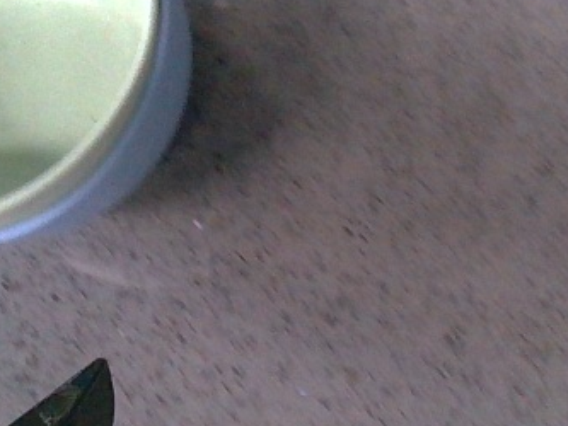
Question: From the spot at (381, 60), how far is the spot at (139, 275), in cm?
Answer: 13 centimeters.

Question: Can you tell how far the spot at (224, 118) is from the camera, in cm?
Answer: 28 centimeters.

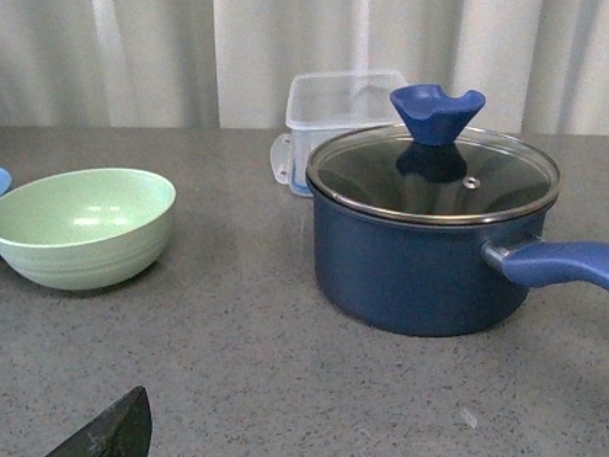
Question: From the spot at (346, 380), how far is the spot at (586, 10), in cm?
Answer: 60 centimeters.

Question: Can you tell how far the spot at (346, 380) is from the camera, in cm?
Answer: 34 centimeters.

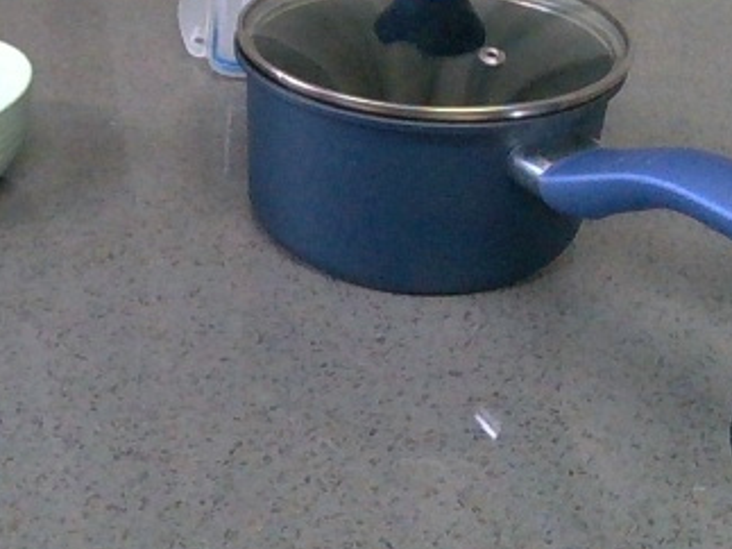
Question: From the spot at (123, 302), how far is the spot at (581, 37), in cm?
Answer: 23 centimeters.

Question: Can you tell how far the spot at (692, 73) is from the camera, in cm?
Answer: 61 centimeters.

